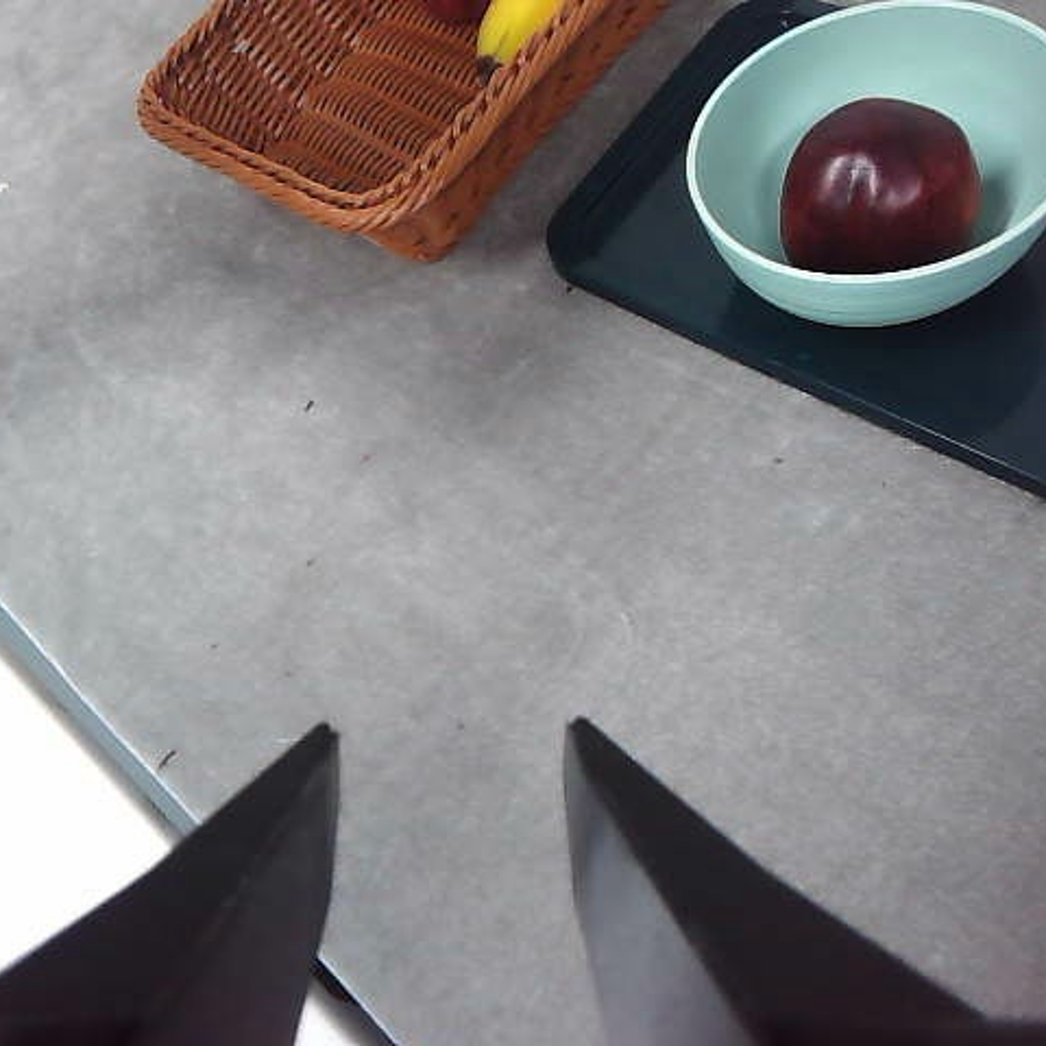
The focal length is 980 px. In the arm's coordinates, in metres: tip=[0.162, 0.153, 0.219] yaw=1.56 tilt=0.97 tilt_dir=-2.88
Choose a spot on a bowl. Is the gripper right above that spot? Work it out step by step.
Bowl: pixel (757, 131)
Spot straight below the gripper: (705, 965)
Offset right in the image: about 0.063 m
Offset up in the image: about 0.274 m
Image right, in the arm's axes = (cos(yaw), sin(yaw)) = (cos(1.56), sin(1.56)) = (0.011, 1.000)
Image up, in the arm's axes = (-sin(yaw), cos(yaw)) = (-1.000, 0.011)
Move = offset right * image right + offset up * image up = 0.063 * (0.011, 1.000) + 0.274 * (-1.000, 0.011) = (-0.273, 0.066) m
Goal = tip + move = (0.162, 0.153) + (-0.273, 0.066) = (-0.111, 0.219) m
Length of the move = sqrt((-0.273)^2 + 0.066^2) = 0.281 m
Lined up (within 0.02 m)? 0.281 >= 0.02, so no
